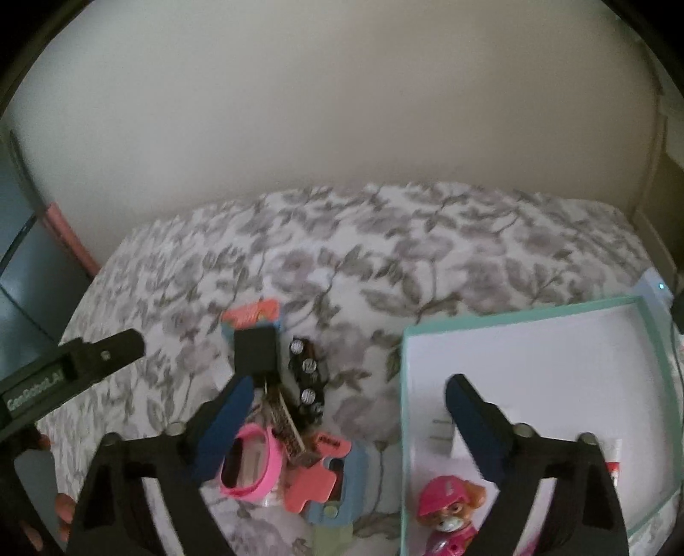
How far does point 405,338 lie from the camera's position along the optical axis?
0.197m

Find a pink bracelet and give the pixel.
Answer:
[252, 466]

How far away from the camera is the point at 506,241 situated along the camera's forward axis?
0.891 feet

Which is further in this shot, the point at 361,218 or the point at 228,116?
the point at 228,116

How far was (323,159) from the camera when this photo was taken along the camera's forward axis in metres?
0.424

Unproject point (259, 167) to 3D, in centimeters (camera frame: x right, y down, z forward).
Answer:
(-17.3, -26.8, 45.5)

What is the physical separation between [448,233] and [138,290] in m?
0.537

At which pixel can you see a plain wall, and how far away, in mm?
[342,107], 344 mm

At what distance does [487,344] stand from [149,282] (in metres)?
0.533

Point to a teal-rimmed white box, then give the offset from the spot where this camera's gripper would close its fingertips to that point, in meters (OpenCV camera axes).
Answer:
[526,329], offset (0.160, -0.011, 0.066)

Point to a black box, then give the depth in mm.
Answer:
[255, 351], 217 mm

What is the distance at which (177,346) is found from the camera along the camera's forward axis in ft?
0.925

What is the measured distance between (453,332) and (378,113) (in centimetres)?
35.5

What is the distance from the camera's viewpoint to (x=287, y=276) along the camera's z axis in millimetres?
305

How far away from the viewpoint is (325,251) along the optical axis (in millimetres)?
321

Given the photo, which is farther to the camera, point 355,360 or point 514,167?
point 514,167

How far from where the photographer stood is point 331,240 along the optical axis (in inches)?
13.05

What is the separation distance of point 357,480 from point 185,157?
0.664 meters

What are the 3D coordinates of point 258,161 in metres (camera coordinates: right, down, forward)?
(-0.173, -0.276, 0.445)

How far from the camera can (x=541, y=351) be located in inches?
7.26

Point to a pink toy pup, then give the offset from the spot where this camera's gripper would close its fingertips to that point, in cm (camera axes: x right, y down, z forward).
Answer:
[449,509], offset (6.0, 8.7, -1.8)
